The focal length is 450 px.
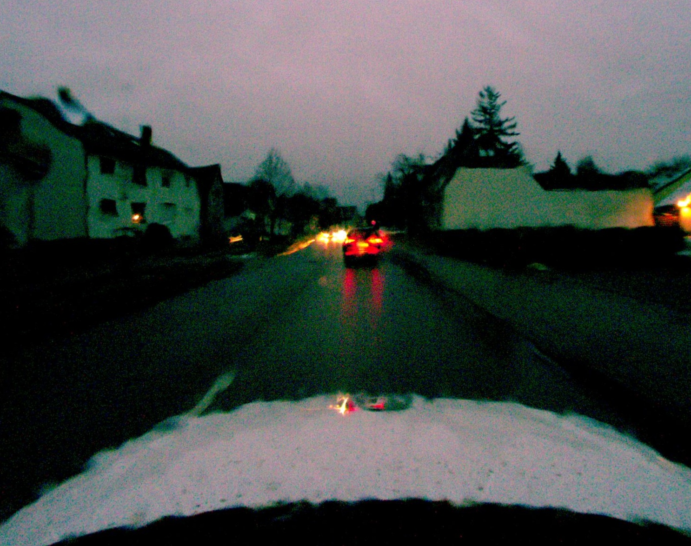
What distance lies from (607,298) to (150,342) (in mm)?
7681

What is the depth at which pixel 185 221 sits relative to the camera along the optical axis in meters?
41.8

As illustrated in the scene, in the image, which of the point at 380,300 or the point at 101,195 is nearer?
the point at 380,300

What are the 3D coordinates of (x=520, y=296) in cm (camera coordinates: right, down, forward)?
(366, 48, 931)

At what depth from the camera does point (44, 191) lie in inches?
1144

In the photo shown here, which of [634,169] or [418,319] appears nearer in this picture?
[418,319]

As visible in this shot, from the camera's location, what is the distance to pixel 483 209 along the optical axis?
41.0m

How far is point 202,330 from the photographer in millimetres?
7351

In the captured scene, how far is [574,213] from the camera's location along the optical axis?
40.2m

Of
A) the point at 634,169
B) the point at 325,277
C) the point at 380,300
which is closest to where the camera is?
the point at 380,300

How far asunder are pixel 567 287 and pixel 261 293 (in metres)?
7.19

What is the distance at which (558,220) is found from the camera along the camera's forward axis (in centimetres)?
4035

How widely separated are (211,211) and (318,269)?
114 feet

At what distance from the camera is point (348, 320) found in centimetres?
784

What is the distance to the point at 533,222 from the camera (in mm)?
40663

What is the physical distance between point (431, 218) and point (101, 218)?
31001 mm

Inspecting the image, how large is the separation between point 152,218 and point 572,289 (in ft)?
111

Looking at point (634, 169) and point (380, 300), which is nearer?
point (380, 300)

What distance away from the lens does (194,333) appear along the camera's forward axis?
7.24m

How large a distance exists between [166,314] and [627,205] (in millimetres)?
42829

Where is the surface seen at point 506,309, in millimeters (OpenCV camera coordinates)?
(2921, 652, 8120)

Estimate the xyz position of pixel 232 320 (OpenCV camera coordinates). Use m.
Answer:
(-1.96, 0.80, 8.15)

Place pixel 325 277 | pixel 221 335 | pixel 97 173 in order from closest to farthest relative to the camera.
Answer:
pixel 221 335, pixel 325 277, pixel 97 173
